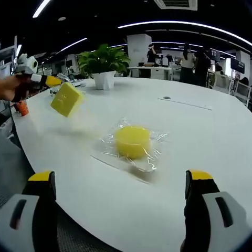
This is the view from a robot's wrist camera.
[request] Compare the depth of the white table near 204,142 and pixel 134,54; which is closer to the camera?
[reply] the white table near 204,142
[request] Between pixel 109,87 and the yellow block near 131,140, which is nearer the lens?
[reply] the yellow block near 131,140
[request] How far into the scene is pixel 36,87, counting from the camera?
[reply] approx. 23.2 centimetres
